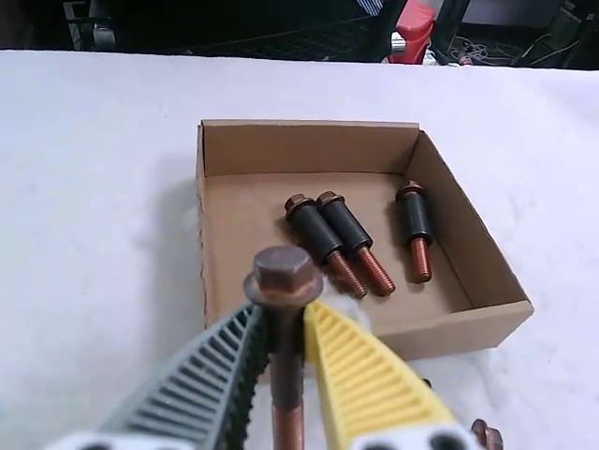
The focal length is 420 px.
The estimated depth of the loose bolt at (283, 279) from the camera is 11.3 cm.
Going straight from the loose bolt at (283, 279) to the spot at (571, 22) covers 185.8 cm.
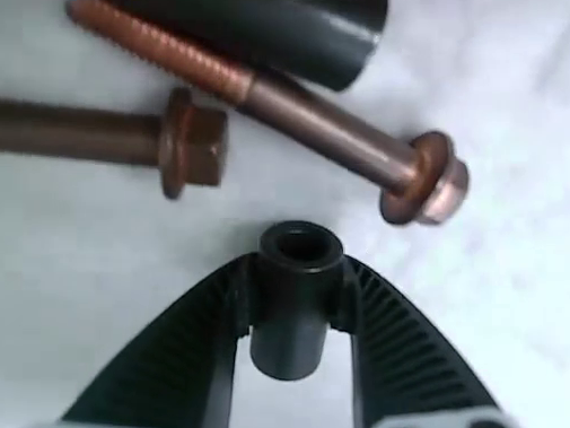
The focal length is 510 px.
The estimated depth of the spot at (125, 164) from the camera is 10.4 cm.
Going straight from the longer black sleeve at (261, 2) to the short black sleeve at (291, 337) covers 7.6 cm.
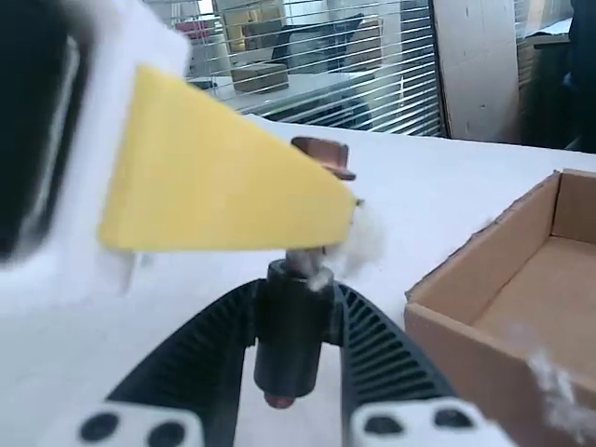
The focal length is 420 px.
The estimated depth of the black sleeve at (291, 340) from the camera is 11.4 cm.
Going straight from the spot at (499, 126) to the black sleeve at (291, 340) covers 146.7 cm.
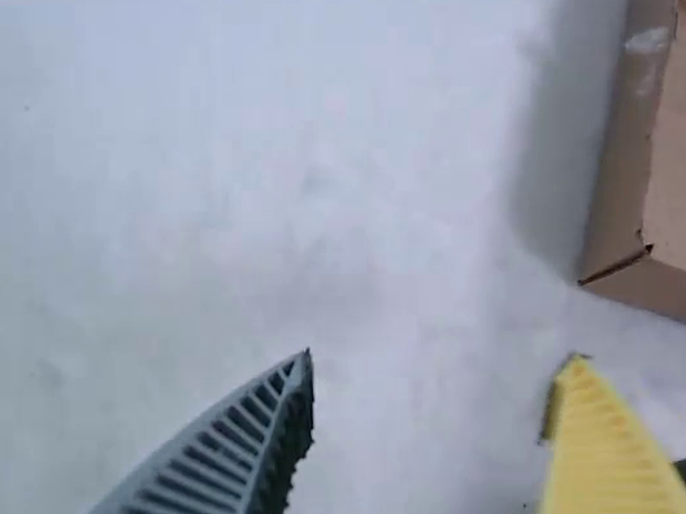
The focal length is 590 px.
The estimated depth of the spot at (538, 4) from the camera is 24.2 cm.
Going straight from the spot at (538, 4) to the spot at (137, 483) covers 23.5 cm.
